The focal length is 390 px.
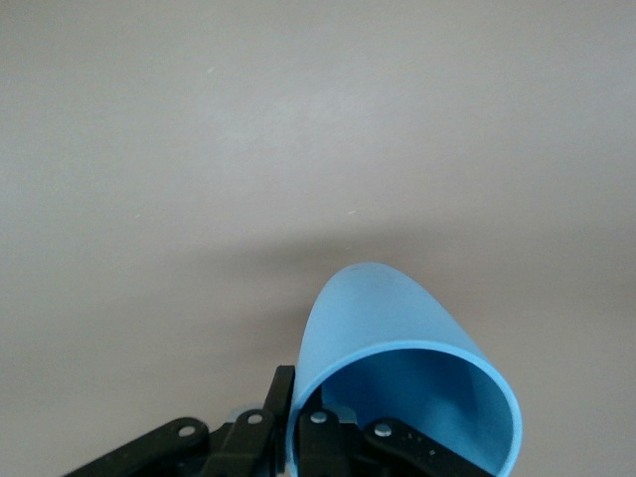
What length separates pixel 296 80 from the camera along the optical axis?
32.9 cm

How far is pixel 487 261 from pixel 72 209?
0.385 m

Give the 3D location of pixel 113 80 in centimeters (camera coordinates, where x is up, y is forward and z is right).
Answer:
(13.8, 32.5, -17.7)

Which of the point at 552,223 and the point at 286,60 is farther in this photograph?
the point at 552,223

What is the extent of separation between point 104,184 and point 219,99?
0.127 m

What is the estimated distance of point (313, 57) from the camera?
12.81 inches

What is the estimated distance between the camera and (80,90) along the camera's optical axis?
1.070 ft

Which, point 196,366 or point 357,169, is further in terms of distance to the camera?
point 196,366

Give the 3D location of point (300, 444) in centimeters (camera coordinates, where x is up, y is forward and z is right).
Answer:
(-5.4, 10.3, -0.6)

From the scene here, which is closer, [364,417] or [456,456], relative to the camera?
[456,456]

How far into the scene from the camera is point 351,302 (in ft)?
0.547

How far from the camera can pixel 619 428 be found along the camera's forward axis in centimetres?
39.9

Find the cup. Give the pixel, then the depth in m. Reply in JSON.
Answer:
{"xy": [389, 328], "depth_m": 0.130}

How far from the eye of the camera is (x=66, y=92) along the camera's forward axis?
32.6 centimetres

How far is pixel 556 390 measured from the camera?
389 mm

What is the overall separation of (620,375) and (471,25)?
0.370 metres

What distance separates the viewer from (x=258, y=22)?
0.319 m

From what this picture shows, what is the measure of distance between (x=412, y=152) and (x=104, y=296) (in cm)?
31.4
